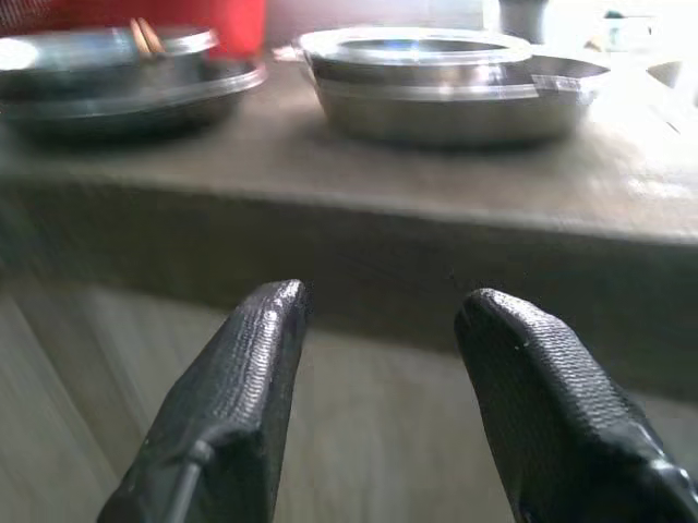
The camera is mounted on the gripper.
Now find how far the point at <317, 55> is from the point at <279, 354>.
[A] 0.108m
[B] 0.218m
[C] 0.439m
[B] 0.218m
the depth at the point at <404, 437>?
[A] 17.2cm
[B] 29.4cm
[B] 29.4cm
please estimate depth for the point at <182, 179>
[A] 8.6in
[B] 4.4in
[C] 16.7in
[A] 8.6in
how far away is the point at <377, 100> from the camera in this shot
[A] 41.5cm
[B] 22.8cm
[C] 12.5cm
[B] 22.8cm
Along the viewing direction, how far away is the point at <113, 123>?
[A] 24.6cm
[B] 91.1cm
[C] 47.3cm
[A] 24.6cm
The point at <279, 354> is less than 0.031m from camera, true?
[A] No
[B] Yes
[A] No
